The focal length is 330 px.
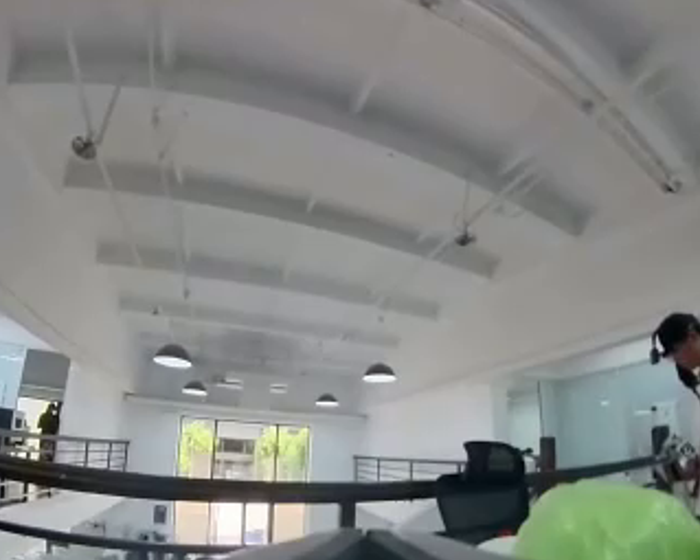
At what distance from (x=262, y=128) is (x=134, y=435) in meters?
5.363

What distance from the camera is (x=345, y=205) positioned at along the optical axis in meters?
3.689

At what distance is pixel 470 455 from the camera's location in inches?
41.79

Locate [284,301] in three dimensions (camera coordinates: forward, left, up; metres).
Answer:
(4.951, 0.985, -0.311)

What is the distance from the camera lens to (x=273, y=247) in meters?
4.191

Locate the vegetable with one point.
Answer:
[613, 532]

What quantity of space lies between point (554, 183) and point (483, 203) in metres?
0.724

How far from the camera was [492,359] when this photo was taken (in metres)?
4.141

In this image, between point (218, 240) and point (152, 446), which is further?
point (152, 446)

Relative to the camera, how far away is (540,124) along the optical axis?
250.6 centimetres

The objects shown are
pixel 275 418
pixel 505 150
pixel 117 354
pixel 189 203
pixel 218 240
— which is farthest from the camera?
pixel 275 418

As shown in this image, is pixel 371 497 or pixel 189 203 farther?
pixel 189 203

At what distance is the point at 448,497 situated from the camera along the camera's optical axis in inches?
37.42

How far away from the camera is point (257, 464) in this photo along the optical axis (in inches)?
207.82

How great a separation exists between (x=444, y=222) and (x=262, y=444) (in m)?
4.833

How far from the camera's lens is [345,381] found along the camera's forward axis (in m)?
6.434

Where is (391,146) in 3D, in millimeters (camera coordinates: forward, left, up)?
(2681, -326, 1081)

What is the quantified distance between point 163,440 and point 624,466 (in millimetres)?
6439
